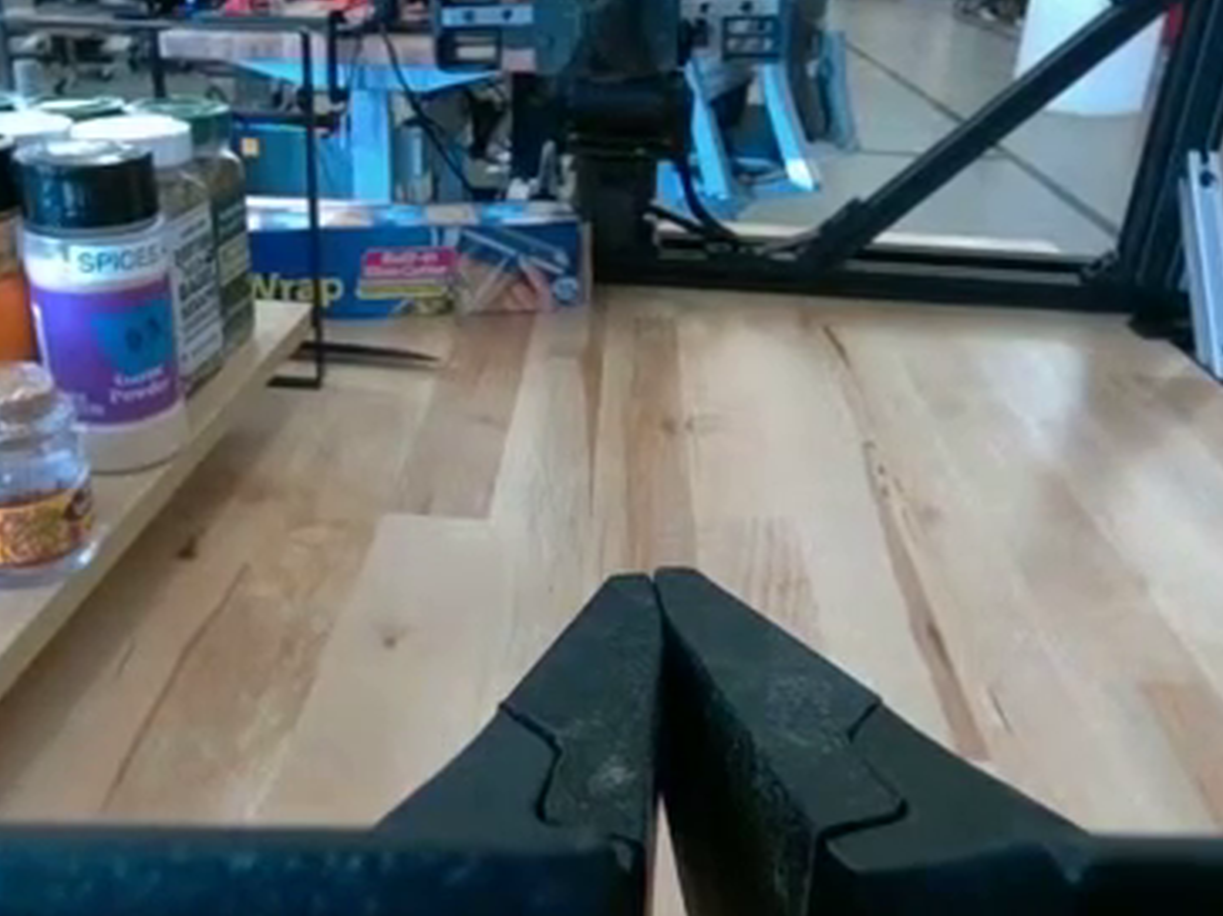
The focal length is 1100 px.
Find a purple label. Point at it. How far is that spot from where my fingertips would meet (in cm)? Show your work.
Where the fingertips would meet: pixel (658, 621), depth ~ 11.0 cm
Purple label: pixel (112, 324), depth ~ 36.8 cm
Forward = object depth - fingertip depth = 36.8 - 11.0 = 25.8 cm
Right of the fingertips ~ -16.0 cm
Down from the fingertips ~ -5.5 cm
Total distance = sqrt(forward**2 + right**2 + down**2) = sqrt(25.8**2 + (-16.0)**2 + (-5.5)**2) = 30.9 cm
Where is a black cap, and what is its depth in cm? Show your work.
Position in the image: (89, 183)
Opposite edges: (25, 191), (152, 176)
Size in the image = sqrt((152 - 25)**2 + (191 - 176)**2) = 128 px
True size ~ 3.9 cm
Depth = focal length * true size / size in the image = 1100 * 3.9 / 128 = 33.5 cm
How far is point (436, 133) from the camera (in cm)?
229.0
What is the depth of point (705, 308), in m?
0.710
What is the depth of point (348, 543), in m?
0.441
